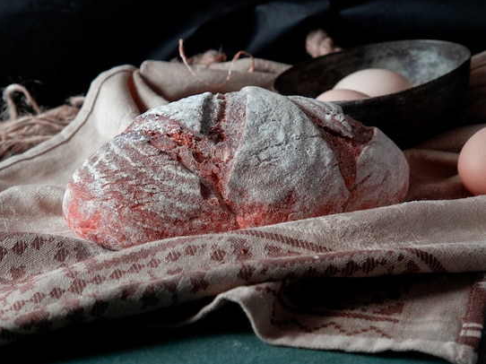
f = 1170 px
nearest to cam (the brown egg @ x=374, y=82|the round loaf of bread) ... The round loaf of bread.
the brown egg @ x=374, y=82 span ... 57 mm.
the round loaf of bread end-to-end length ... 211 mm.
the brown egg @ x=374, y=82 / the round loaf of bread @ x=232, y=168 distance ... 207 mm.
